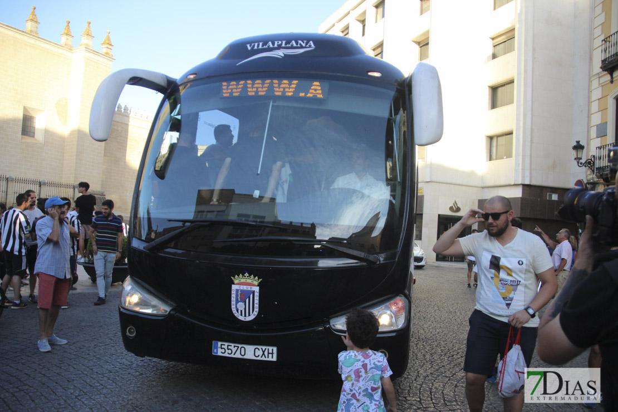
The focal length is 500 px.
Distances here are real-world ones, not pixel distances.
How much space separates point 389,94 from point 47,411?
3566mm

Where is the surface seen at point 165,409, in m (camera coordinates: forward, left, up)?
(3.66, 1.05, -1.49)

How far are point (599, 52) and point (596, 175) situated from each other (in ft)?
15.2

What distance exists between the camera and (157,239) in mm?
3861

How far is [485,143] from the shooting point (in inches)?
1115

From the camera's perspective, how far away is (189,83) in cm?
453

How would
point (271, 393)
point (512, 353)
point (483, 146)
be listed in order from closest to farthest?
point (512, 353)
point (271, 393)
point (483, 146)

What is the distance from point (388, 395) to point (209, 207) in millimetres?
1889

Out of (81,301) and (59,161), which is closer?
(81,301)

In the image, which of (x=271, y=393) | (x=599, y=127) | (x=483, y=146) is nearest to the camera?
(x=271, y=393)

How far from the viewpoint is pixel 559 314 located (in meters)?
1.70

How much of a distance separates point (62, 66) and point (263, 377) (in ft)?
133

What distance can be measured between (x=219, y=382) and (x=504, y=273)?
2540 mm

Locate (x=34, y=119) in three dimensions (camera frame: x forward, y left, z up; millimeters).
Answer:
(37219, 20481, 6412)

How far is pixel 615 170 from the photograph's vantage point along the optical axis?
1.80 m

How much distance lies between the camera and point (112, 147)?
42.6 metres

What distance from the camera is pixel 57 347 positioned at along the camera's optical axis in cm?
539

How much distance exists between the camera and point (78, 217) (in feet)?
33.3

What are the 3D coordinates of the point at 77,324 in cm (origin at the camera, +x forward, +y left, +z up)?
(669, 311, -159)

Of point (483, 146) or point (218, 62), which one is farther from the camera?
point (483, 146)

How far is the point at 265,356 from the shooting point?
359cm

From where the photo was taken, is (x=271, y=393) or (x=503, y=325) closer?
(x=503, y=325)

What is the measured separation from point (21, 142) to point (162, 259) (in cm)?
3778
